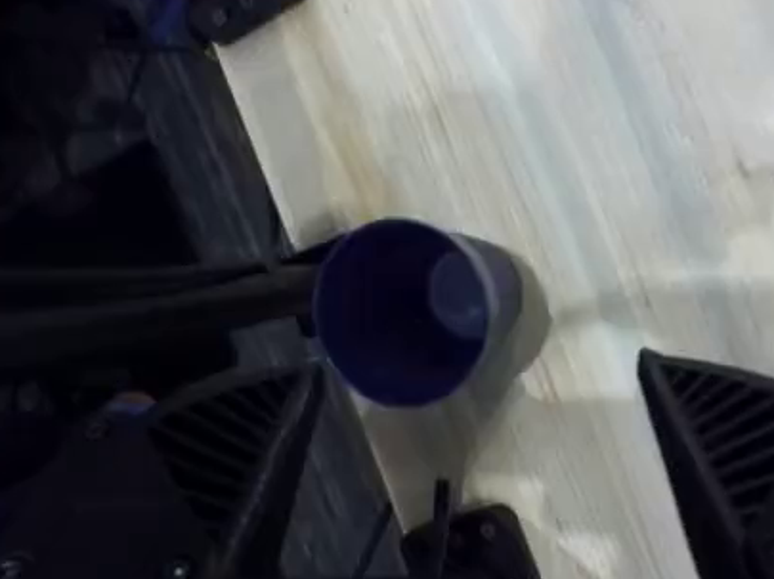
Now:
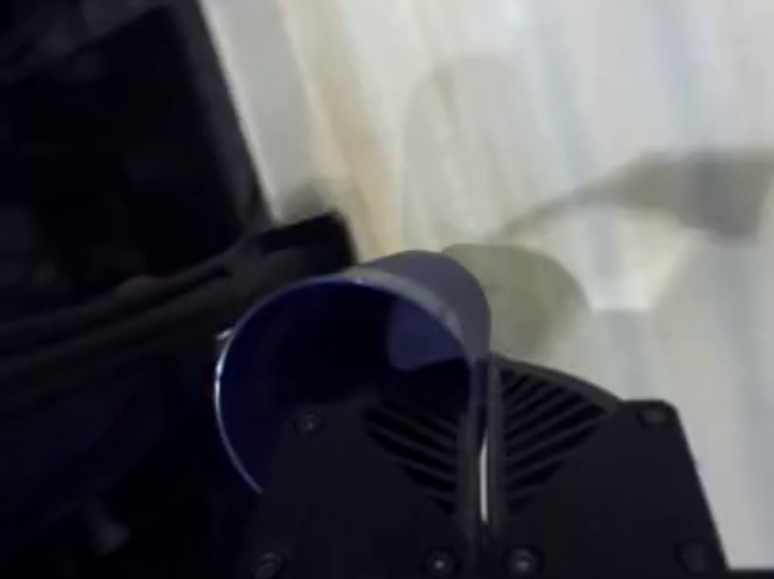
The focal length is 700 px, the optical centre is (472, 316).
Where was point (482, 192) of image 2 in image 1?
[475, 203]
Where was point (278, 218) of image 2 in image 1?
[294, 245]
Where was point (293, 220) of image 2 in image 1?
[309, 245]
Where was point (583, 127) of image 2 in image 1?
[556, 138]
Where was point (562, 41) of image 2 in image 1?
[531, 71]
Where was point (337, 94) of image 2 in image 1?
[345, 136]
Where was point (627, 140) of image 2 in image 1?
[593, 144]
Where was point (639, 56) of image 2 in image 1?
[594, 76]
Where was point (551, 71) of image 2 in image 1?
[524, 96]
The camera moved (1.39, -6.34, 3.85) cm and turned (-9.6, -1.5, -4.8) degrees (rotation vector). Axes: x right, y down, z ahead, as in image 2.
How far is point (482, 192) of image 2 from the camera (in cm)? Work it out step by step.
In image 1: (475, 203)
Lens distortion: small
With the camera's turn undone = (475, 203) rotated by (9.6, 1.5, 4.8) degrees = (509, 80)
Parallax in y = 80 - 192 = -112 px
Pixels from centre = 80 - 316 = -236 px
Depth = (focal length * move down - pixels from centre * move ahead) / parallax = (700 * (-6.34) - (-236) * 3.85) / (-112) = (-4438 - (-908.6)) / (-112) = -3529.4 / (-112) = 31.5 cm
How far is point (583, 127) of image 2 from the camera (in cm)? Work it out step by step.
In image 1: (556, 138)
Lens distortion: small
With the camera's turn undone = (556, 138) rotated by (9.6, 1.5, 4.8) degrees = (601, 15)
Parallax in y = 15 - 127 = -112 px
Pixels from centre = 15 - 316 = -301 px
Depth = (focal length * move down - pixels from centre * move ahead) / parallax = (700 * (-6.34) - (-301) * 3.85) / (-112) = (-4438 - (-1158.85)) / (-112) = -3279.15 / (-112) = 29.3 cm
